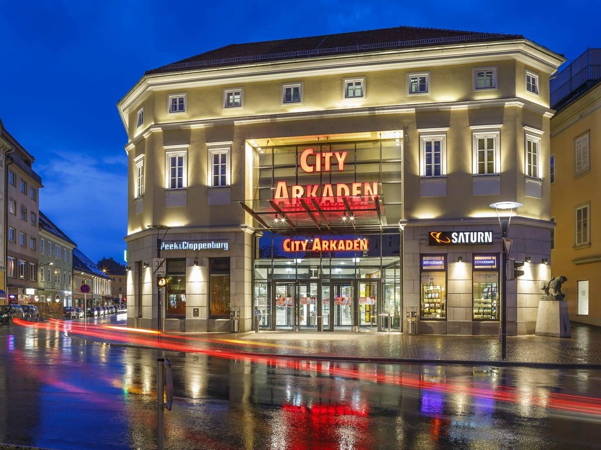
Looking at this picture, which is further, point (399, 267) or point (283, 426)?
point (399, 267)

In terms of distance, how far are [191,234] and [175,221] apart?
115cm

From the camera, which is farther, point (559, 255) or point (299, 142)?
point (559, 255)

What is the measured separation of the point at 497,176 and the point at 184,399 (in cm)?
2003

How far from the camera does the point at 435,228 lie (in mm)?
27761

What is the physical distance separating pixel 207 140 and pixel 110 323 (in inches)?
733

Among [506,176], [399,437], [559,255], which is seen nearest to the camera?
[399,437]

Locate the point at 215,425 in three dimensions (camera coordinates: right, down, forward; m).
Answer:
(-1.35, 3.18, 9.53)

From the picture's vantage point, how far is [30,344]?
2545 centimetres

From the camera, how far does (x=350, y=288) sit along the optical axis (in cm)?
3014

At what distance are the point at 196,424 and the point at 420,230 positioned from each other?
20.0 m

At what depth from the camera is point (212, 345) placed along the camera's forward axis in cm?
2349

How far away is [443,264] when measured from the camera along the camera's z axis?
2772 centimetres

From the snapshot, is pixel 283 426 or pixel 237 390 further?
pixel 237 390

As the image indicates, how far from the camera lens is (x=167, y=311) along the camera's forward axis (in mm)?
30721

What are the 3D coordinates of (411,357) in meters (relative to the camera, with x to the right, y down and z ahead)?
(3.53, 4.22, 19.03)

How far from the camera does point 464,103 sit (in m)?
27.6

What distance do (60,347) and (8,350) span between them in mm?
1838

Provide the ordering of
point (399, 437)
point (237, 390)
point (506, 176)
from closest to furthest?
point (399, 437)
point (237, 390)
point (506, 176)

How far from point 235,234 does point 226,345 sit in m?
7.72

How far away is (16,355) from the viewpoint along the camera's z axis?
67.1ft

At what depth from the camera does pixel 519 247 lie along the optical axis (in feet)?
88.8

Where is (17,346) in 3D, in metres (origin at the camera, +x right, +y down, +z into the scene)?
(-11.40, 4.91, 24.28)
